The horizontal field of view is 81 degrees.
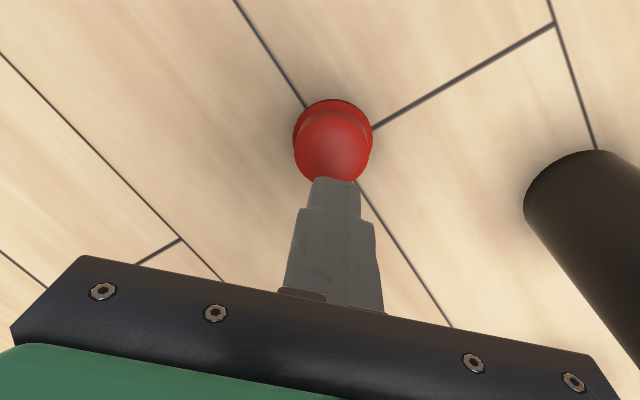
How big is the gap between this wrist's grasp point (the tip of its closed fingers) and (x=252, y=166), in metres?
0.073

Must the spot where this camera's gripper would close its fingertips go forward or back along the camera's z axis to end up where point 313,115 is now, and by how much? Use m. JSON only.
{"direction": "forward", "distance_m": 0.025}

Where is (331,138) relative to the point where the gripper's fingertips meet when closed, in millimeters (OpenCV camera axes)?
(0, -29, 16)

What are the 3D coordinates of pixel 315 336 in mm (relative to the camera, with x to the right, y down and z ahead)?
(-1, 26, 70)

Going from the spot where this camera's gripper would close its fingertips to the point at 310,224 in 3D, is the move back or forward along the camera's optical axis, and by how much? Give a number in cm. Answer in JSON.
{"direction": "back", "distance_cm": 4.0}

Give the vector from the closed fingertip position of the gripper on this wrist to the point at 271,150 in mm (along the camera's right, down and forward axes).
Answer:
(-33, -28, 49)

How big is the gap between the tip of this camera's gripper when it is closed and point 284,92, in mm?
69

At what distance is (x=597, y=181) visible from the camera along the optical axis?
7.03 inches

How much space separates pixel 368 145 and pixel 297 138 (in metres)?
0.036

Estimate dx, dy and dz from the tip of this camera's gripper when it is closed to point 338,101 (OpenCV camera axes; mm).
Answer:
(4, -50, 29)

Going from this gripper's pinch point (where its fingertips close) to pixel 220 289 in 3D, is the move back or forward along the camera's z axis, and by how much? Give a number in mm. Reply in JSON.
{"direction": "back", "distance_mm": 90}

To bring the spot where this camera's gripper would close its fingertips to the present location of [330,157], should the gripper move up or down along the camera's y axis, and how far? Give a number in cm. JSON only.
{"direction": "up", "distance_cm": 2.0}

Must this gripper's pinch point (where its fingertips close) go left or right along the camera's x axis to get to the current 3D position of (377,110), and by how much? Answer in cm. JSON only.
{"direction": "right", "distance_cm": 2.5}

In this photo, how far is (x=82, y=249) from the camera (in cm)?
25.8

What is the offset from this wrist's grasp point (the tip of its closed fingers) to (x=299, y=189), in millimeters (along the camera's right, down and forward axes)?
(-18, -6, 60)

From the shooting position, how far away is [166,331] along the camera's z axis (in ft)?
0.211

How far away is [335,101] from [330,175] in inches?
1.52

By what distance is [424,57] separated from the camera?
0.605 ft

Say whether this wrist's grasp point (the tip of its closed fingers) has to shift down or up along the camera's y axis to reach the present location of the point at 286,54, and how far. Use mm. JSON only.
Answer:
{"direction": "up", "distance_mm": 72}

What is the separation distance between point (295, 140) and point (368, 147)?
0.042m
